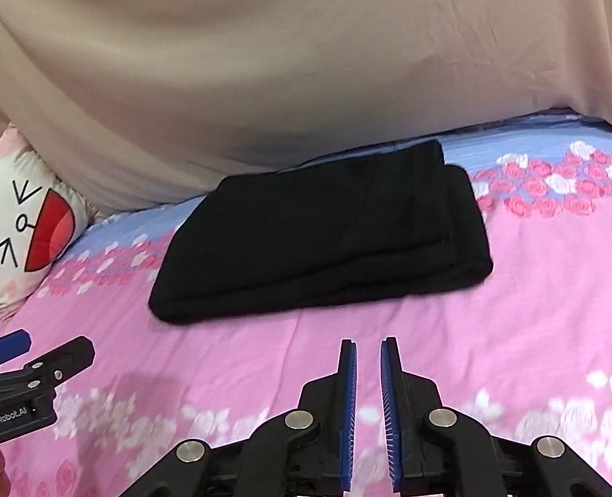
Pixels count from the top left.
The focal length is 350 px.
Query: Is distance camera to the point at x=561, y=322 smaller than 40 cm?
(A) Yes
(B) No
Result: A
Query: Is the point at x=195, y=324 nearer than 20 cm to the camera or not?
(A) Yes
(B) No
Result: B
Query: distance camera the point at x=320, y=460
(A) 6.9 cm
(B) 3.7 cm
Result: A
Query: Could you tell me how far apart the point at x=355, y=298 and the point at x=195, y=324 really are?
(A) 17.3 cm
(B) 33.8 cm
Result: A
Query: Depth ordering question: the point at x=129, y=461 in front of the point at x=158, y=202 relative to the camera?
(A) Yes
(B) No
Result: A
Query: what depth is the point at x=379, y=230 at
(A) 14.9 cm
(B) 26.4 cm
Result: B
